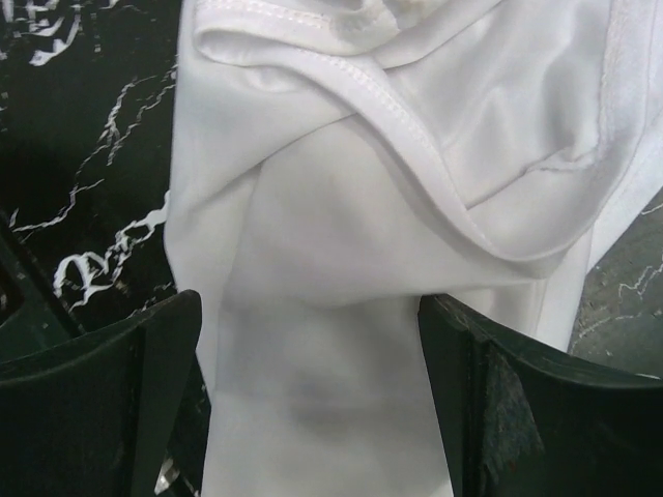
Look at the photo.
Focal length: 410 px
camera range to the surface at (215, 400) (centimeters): 17.8
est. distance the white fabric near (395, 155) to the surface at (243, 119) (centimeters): 5.9
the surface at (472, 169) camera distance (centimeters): 15.2
